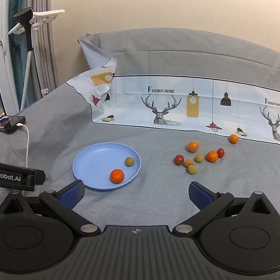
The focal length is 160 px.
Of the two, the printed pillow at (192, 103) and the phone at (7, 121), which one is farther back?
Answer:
printed pillow
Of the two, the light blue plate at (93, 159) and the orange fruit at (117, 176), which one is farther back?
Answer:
light blue plate
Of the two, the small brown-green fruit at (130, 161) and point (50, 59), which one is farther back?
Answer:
point (50, 59)
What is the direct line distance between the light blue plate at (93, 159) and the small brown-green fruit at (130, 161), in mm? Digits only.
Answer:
116
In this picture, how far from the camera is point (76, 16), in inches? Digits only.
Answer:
30.0
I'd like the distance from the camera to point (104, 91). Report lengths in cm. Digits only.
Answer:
74.4
